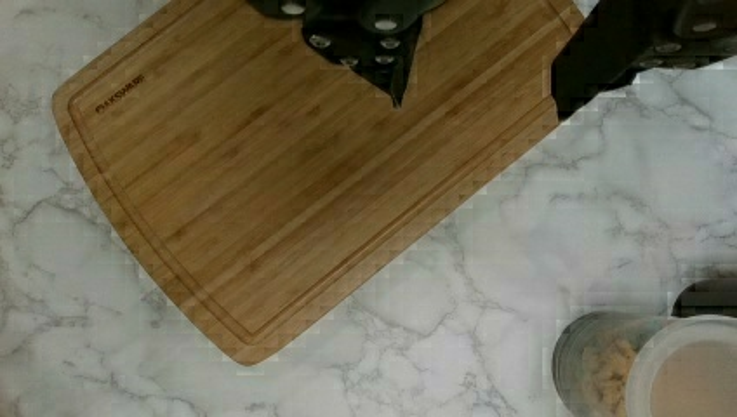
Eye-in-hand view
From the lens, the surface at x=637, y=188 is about 0.46 meters away.
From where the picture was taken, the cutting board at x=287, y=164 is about 0.46 meters away.
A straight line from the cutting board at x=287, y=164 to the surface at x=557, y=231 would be 0.24 meters long.
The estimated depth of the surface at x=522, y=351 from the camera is 0.45 meters.
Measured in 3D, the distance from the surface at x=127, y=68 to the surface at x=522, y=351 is 0.42 meters.
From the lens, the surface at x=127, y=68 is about 0.48 meters away.
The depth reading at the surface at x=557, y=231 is 0.46 meters.
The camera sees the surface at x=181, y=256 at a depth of 0.44 meters.
